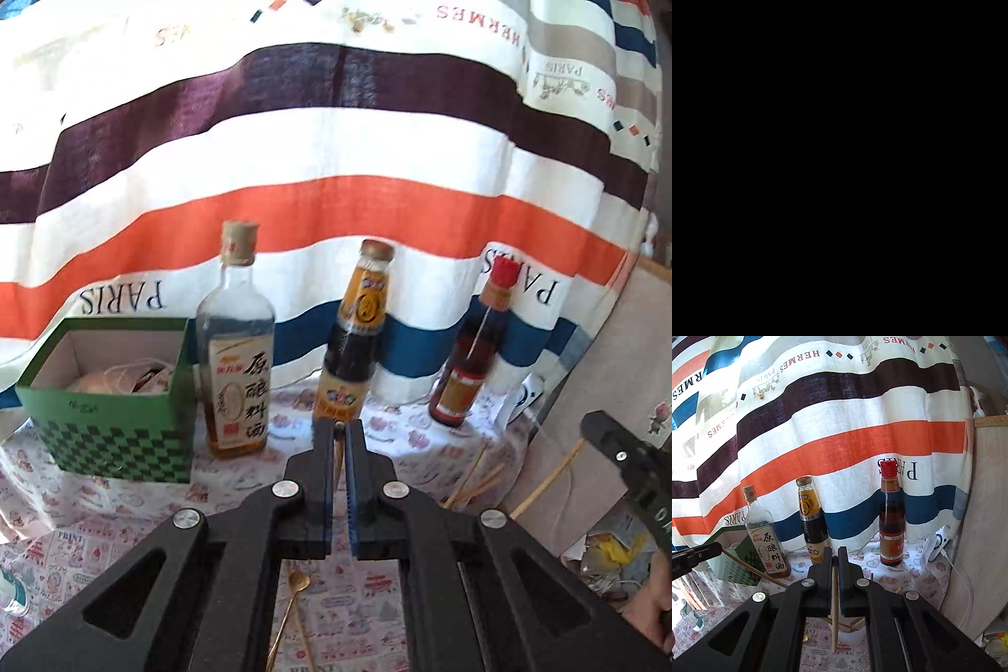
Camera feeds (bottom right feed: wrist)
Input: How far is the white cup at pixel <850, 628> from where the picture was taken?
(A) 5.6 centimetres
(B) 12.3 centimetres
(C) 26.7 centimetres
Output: C
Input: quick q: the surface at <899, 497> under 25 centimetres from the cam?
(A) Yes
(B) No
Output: B
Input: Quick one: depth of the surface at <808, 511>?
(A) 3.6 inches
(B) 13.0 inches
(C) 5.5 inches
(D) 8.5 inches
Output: B
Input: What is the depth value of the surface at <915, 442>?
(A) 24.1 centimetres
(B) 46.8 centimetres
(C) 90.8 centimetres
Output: A
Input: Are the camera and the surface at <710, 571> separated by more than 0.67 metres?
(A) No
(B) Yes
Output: A
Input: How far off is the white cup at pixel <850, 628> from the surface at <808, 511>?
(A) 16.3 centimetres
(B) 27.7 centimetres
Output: B
